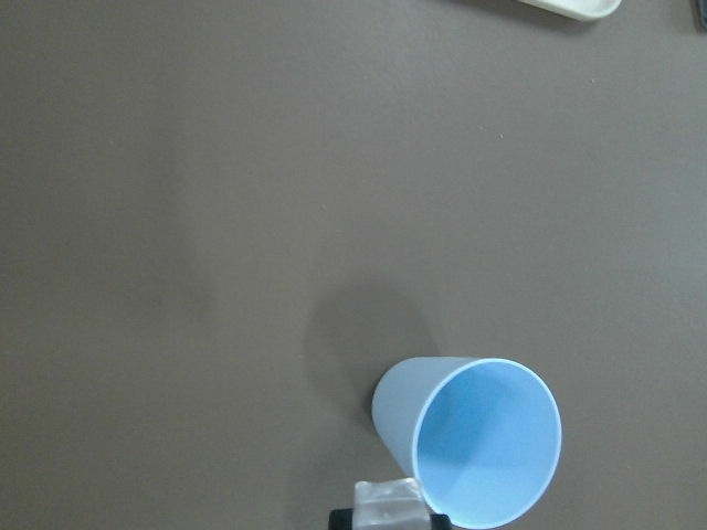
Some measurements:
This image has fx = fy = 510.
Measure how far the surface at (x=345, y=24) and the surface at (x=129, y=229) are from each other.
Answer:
About 173 millimeters
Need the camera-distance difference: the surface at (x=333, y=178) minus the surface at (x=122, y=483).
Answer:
About 41 millimeters
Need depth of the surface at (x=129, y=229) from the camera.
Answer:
About 266 millimeters
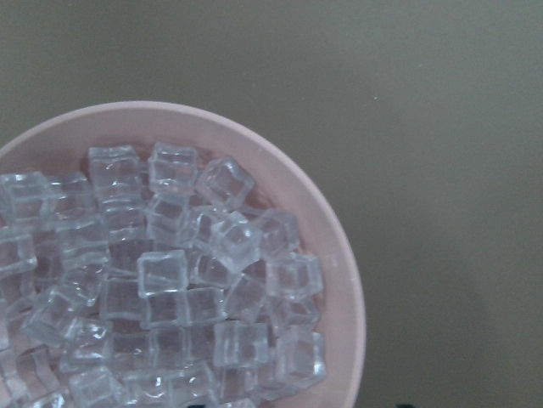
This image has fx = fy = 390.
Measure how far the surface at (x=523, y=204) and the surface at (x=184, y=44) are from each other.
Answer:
About 267 millimeters
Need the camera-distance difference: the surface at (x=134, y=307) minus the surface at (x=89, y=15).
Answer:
About -68 millimeters
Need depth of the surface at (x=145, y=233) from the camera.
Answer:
About 216 millimeters
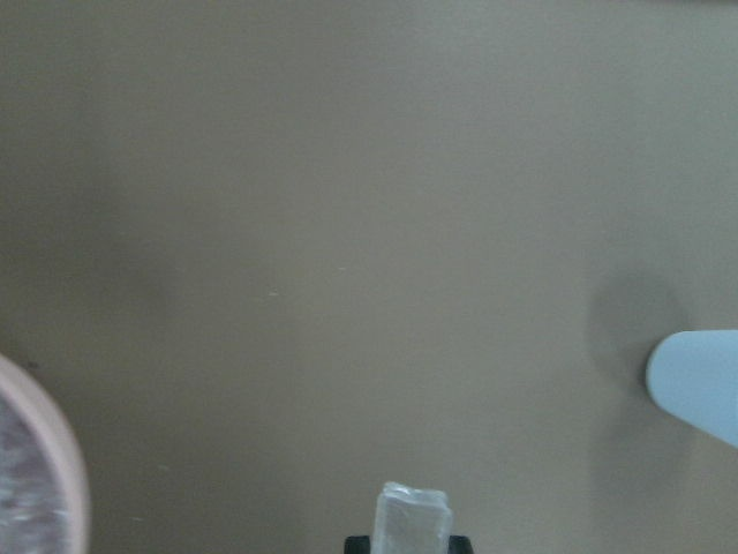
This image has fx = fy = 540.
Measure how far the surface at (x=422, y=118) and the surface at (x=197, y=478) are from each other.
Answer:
About 244 millimeters
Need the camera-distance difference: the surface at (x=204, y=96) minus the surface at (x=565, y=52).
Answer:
About -51 millimeters
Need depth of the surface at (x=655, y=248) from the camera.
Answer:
About 363 millimeters
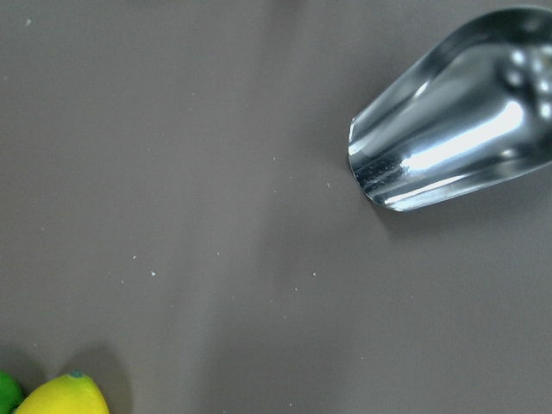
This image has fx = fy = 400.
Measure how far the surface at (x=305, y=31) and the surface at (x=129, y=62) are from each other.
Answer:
About 142 millimeters
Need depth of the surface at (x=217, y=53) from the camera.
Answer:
About 308 millimeters
